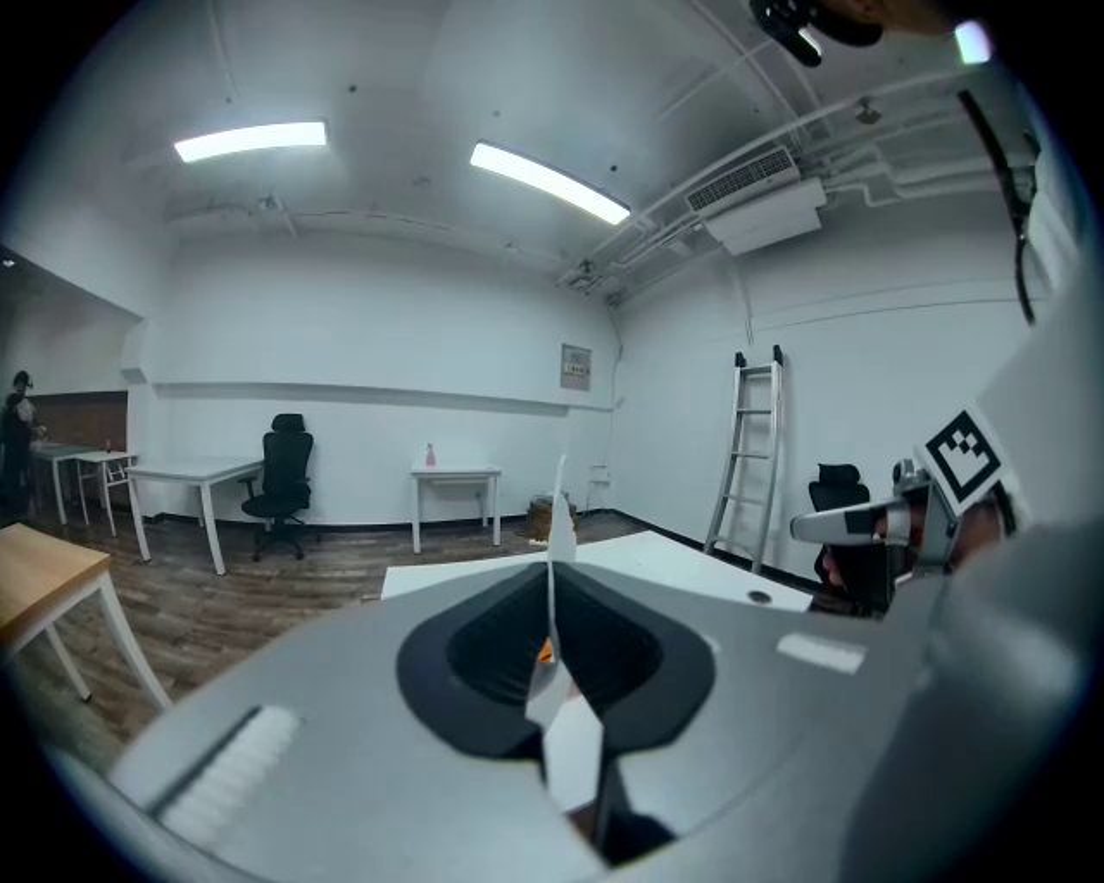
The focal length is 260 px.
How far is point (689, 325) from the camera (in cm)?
220.8
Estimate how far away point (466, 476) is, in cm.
205.9
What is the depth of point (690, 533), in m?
2.16
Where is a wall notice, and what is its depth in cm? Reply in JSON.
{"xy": [573, 368], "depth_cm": 284.1}
